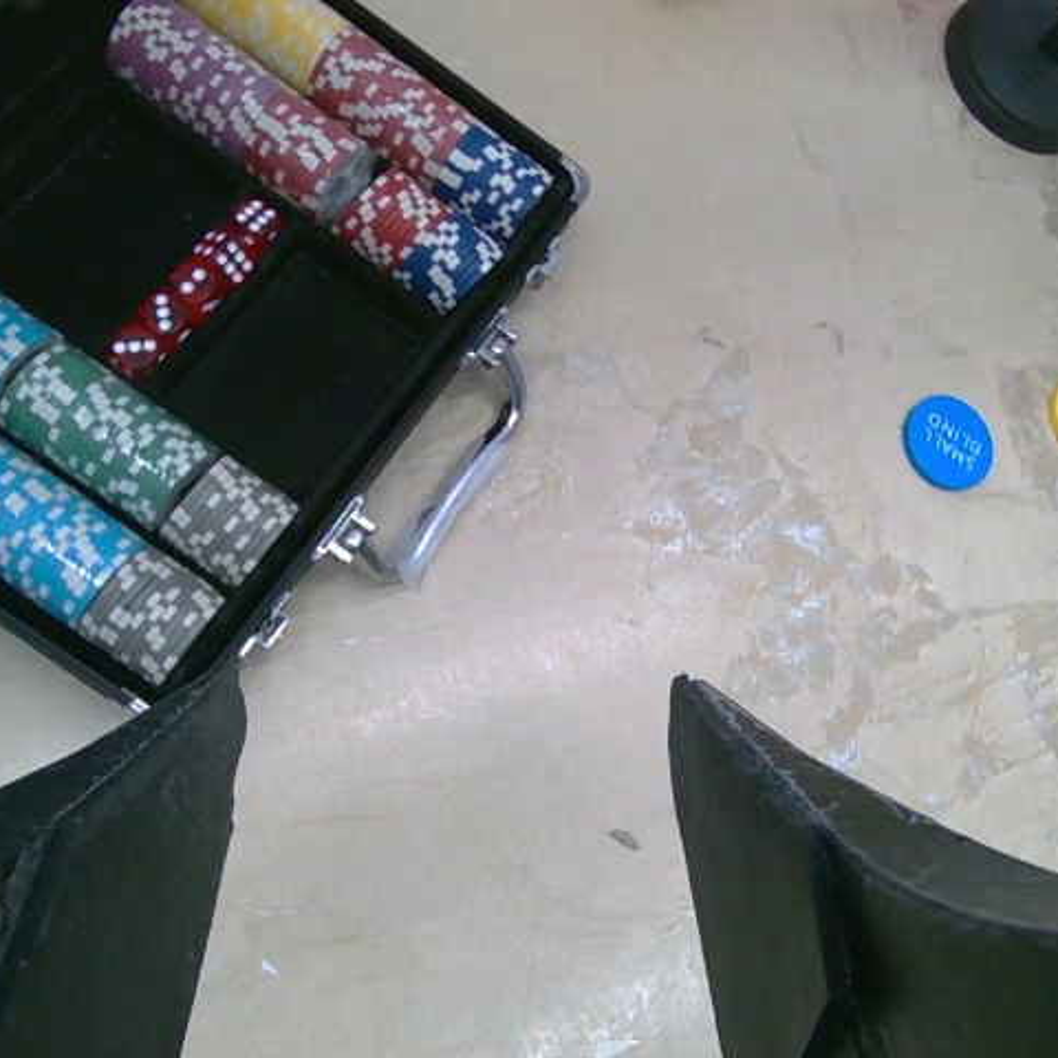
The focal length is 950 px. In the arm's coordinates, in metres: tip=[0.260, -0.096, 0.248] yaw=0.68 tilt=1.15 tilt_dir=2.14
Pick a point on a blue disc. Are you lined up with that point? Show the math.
Blue disc: at (948, 435)
Going straight down, the gripper lands at: (339, 771)
Gap right in the picture ≈ 0.297 m
Gap up in the picture ≈ 0.168 m
Picture right, in the arm's axes = (cos(yaw), sin(yaw)) = (cos(0.68), sin(0.68)) = (0.778, 0.629)
Picture up, in the arm's axes = (-sin(yaw), cos(yaw)) = (-0.629, 0.778)
Move = gap right · picture right + gap up · picture up = 0.297 · (0.778, 0.629) + 0.168 · (-0.629, 0.778) = (0.125, 0.318) m
Goal = tip + move = (0.260, -0.096) + (0.125, 0.318) = (0.385, 0.222) m
Distance to move = √(0.125² + 0.318²) = 0.342 m
Lined up (within 0.02 m)? 0.342 ≥ 0.02, so no
